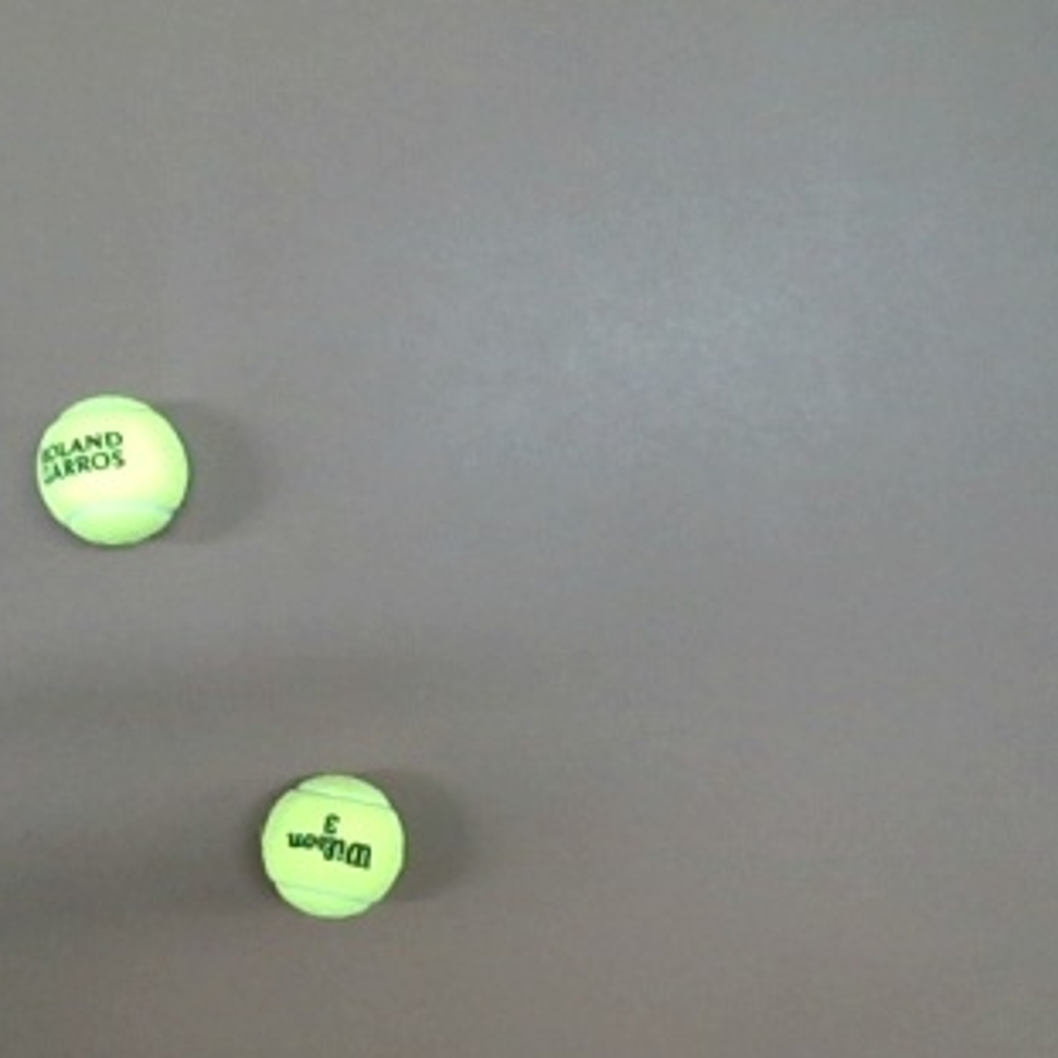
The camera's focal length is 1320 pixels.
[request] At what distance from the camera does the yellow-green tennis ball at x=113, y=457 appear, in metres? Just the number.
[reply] 0.588
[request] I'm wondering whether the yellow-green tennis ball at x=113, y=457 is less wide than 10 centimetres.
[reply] yes
